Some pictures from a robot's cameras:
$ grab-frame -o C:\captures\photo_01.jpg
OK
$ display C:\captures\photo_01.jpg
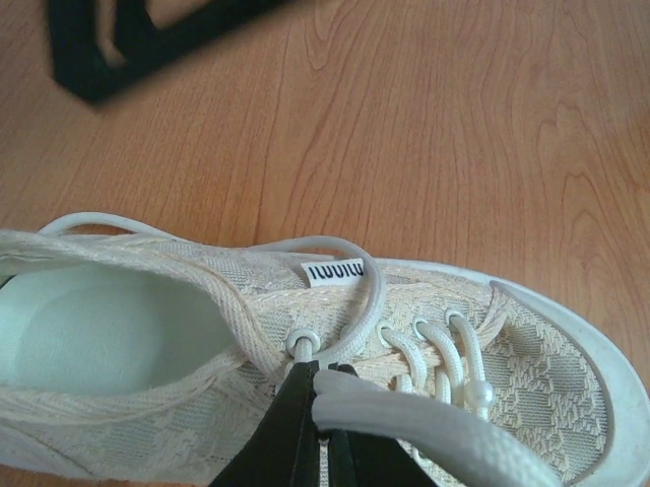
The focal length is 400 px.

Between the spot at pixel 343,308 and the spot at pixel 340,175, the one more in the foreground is the spot at pixel 343,308.
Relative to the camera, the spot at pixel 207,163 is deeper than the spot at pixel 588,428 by 6.4 cm.
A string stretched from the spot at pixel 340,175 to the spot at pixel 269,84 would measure 7.0 cm.
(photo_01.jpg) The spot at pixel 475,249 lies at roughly 21.7 cm from the camera.
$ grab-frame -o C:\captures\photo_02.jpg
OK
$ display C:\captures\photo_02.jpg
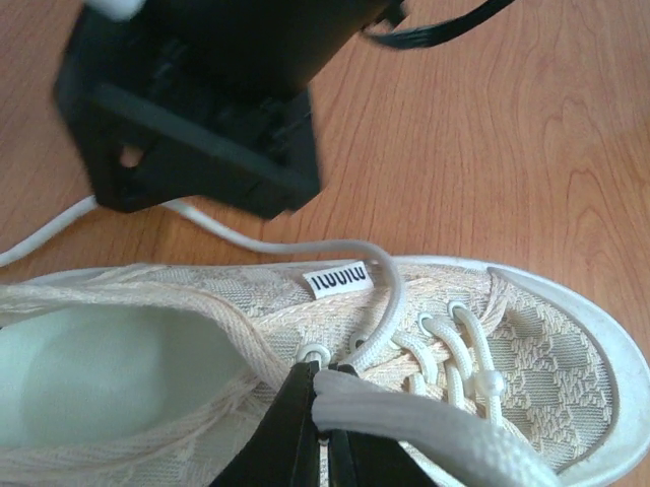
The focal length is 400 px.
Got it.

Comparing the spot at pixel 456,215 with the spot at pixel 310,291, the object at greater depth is the spot at pixel 456,215.
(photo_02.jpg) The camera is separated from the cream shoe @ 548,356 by 14.9 cm.
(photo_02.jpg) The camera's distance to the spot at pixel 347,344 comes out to 11.6 cm.
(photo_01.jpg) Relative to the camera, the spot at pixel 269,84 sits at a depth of 23.0 cm.
